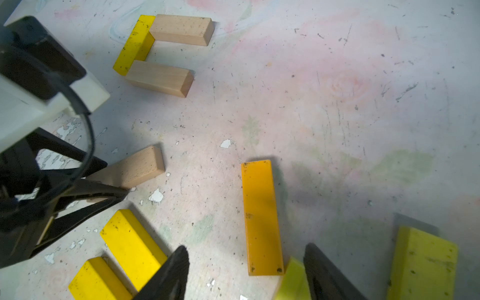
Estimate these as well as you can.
Sighting down the gripper, is the yellow block at pixel x=264, y=245 within 2 cm of that line? Answer: no
Is the yellow plank at pixel x=424, y=266 less than 6 cm from where the fingers end? Answer: no
Relative to the gripper, is the tan side plank at pixel x=182, y=29 on the left? Answer: yes
How far forward until the jaws are level with the tan side plank at pixel x=182, y=29? Answer: Only counting the approach direction, the tan side plank at pixel x=182, y=29 is forward of the fingertip plane by 21.4 cm.
